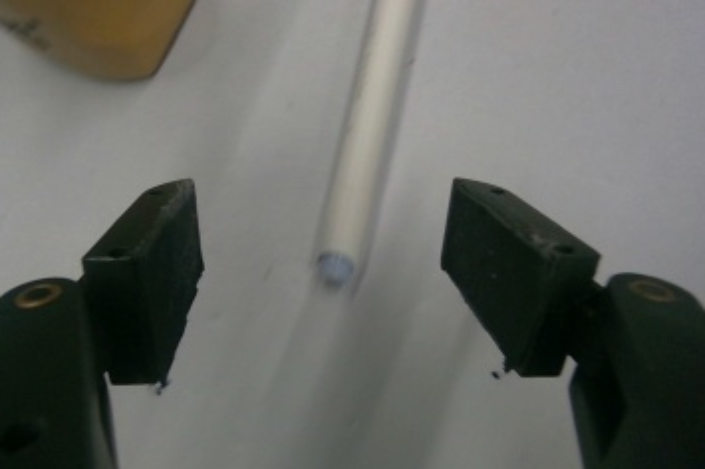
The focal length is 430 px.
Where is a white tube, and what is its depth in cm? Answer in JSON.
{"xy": [348, 219], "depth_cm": 14.5}
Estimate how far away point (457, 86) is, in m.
0.147
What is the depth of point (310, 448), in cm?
13.5
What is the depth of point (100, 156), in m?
0.167
